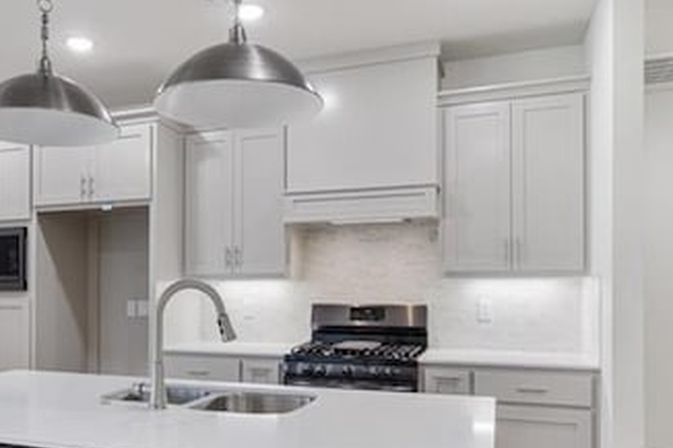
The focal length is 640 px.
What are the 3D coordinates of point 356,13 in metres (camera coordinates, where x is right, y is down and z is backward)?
(0.08, -1.09, -3.56)

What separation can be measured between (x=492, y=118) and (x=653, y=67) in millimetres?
1237

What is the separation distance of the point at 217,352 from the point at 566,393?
1988mm

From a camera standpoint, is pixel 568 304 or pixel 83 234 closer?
pixel 568 304

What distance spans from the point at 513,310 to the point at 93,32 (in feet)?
9.82

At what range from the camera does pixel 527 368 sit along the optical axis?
336 cm

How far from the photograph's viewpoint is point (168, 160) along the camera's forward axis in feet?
13.9

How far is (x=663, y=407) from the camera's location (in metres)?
4.69

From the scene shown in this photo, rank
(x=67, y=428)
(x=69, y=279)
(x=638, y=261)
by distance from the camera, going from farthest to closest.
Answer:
(x=69, y=279)
(x=638, y=261)
(x=67, y=428)

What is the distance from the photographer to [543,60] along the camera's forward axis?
4238 mm

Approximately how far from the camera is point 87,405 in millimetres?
2022

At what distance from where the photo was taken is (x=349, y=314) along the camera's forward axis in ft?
13.9

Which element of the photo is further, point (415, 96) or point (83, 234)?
point (83, 234)

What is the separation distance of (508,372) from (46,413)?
2391 mm

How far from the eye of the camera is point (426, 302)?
4.19 m

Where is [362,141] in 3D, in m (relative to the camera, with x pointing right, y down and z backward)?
(0.14, -0.48, -3.99)

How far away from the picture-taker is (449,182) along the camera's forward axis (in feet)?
12.9

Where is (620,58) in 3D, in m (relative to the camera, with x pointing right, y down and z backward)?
(1.24, -0.71, -3.13)

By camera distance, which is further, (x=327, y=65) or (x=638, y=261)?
(x=327, y=65)

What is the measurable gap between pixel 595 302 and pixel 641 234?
67 cm

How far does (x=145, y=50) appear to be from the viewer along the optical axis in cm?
396

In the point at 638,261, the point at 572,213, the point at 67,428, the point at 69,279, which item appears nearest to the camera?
the point at 67,428

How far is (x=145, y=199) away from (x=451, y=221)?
6.37ft
